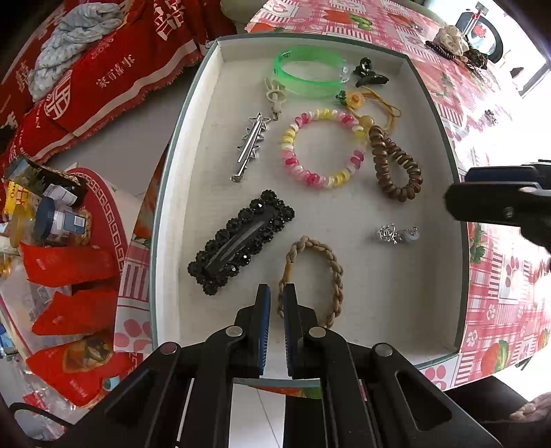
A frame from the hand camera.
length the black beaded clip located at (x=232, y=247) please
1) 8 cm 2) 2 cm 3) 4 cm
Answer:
1
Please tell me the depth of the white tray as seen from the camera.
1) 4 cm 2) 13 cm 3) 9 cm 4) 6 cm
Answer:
2
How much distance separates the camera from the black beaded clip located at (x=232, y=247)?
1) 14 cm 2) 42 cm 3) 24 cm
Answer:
1
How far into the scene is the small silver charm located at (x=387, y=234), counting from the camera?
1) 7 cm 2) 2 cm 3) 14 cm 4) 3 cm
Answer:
3
